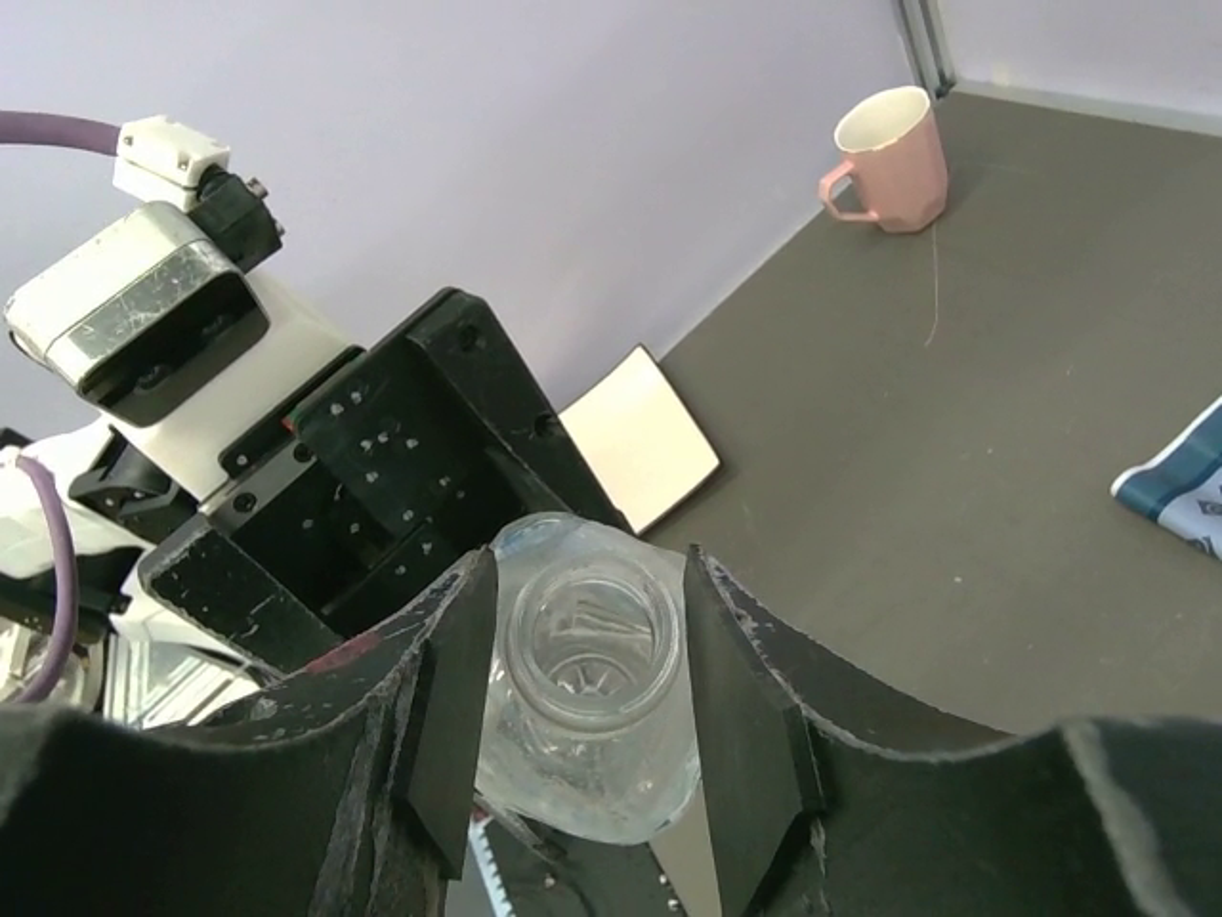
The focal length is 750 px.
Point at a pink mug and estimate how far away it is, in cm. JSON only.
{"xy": [888, 157], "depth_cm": 64.4}
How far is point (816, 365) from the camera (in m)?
0.69
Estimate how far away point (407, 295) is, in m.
0.72
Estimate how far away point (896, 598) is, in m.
0.53
